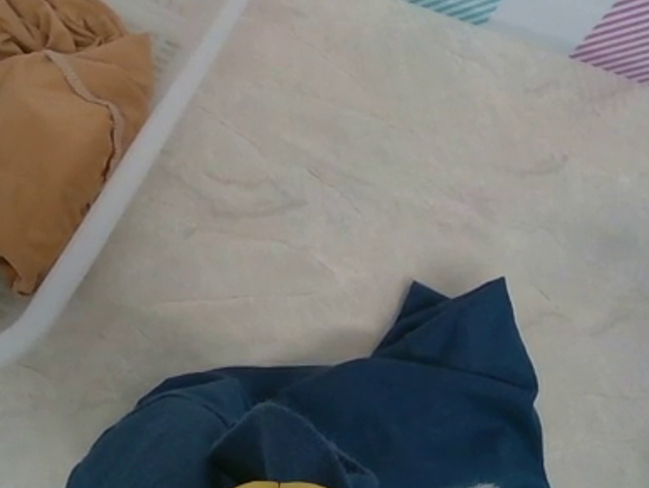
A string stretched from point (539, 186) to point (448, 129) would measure 3.3 inches.
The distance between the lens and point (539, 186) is 21.1 inches.
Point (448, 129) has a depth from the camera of 21.1 inches.
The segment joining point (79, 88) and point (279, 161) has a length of 5.9 inches.
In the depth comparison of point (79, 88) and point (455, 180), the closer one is point (79, 88).
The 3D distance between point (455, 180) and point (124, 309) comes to 10.5 inches.
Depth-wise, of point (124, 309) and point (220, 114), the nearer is point (124, 309).
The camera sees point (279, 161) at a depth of 18.6 inches.
